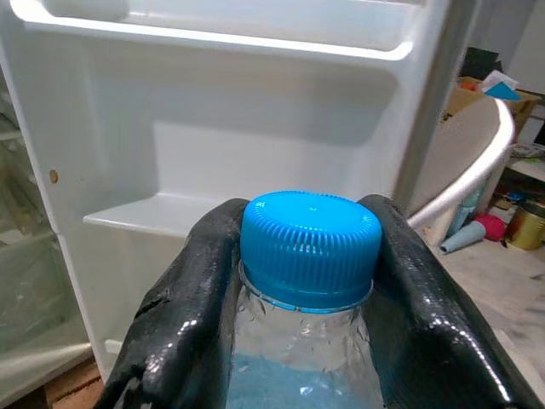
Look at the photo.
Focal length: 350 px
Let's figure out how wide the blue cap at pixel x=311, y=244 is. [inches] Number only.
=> 1.1
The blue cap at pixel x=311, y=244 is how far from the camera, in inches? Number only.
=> 2.6
